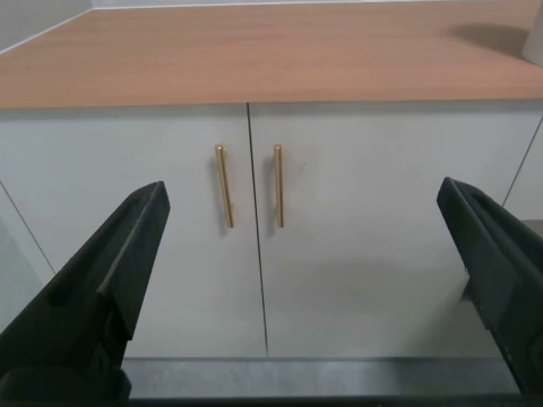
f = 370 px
1. How far off is the cabinet doors located at <370, 260> from whoever took this picture?
(A) 39.2 cm (B) 66.9 cm
B
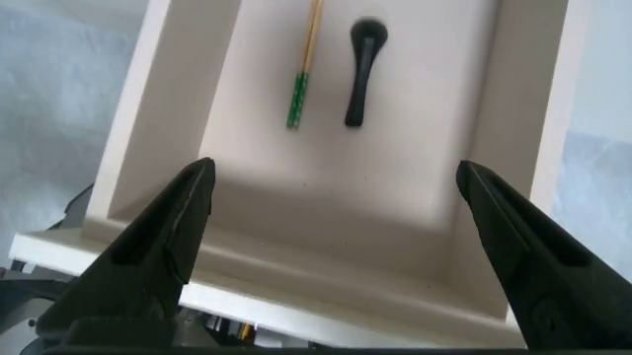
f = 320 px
2. How far off is the open pale drawer located at <415, 169> from whoever took this picture?
(A) 22.6 cm (B) 6.8 cm (C) 12.4 cm (D) 41.5 cm
D
